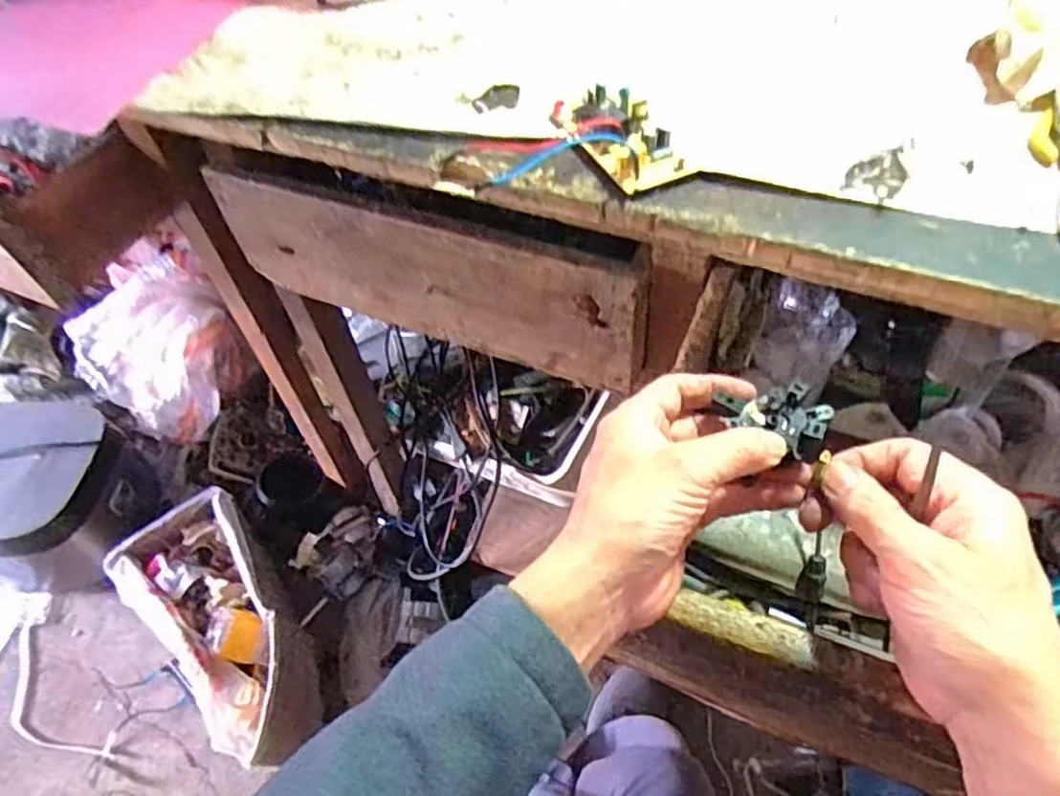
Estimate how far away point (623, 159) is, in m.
0.411
